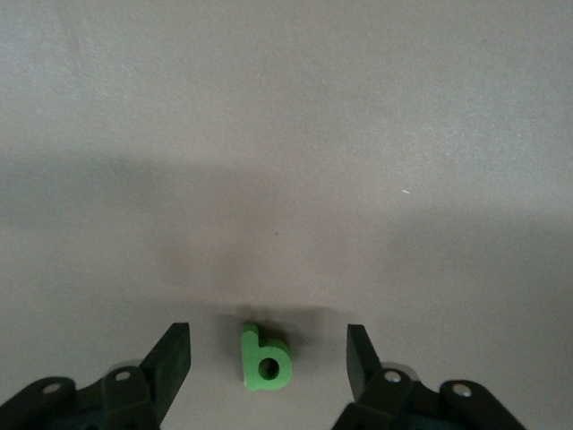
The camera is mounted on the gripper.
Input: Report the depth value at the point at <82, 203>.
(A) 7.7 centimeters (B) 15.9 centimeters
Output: B
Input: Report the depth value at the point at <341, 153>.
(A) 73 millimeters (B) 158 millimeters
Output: B
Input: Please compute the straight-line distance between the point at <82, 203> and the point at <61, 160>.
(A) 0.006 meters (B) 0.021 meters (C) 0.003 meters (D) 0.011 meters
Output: B
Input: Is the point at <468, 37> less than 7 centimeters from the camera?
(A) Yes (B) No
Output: B
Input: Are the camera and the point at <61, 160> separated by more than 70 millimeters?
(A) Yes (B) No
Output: A
